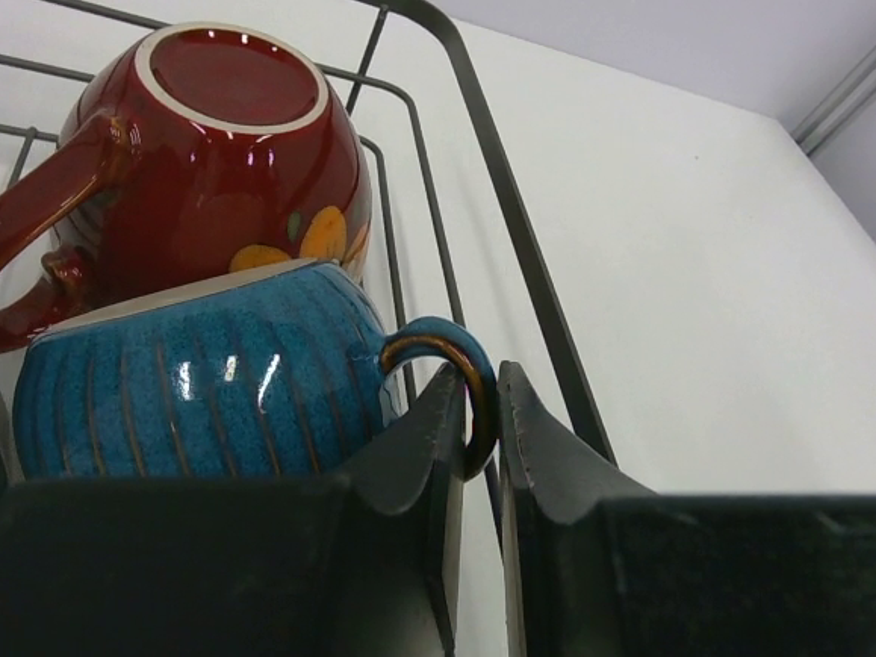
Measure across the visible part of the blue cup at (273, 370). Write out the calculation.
Physical size ≈ 9.2 cm
Edges: (23, 370), (490, 370)
Size in pixels = 490 − 23 = 467 px
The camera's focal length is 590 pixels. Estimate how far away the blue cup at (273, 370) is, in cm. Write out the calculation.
Depth = focal length × physical size ÷ size in pixels = 590 × 9.2 ÷ 467 = 11.6 cm
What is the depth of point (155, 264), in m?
0.161
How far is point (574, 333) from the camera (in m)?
0.327
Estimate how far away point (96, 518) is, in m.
0.033
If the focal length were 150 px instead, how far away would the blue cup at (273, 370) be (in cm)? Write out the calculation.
Depth = focal length × physical size ÷ size in pixels = 150 × 9.2 ÷ 467 = 3.0 cm
